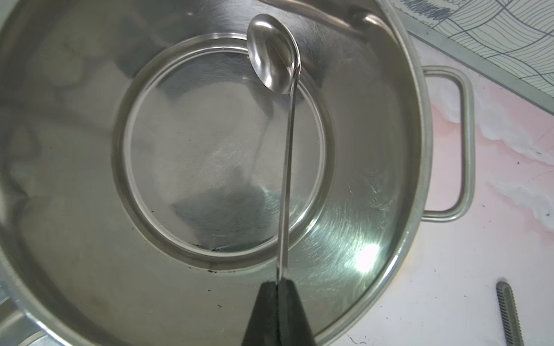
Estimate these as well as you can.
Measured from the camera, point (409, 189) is 17 centimeters away.
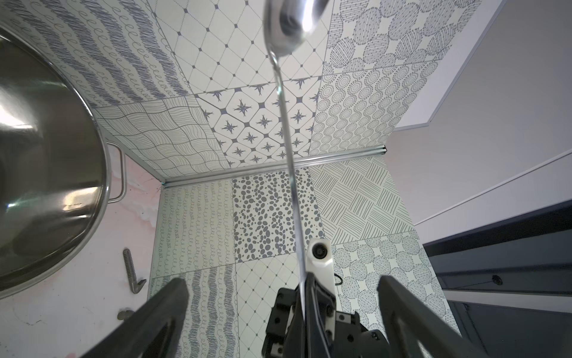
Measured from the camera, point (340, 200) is 82 centimeters away.
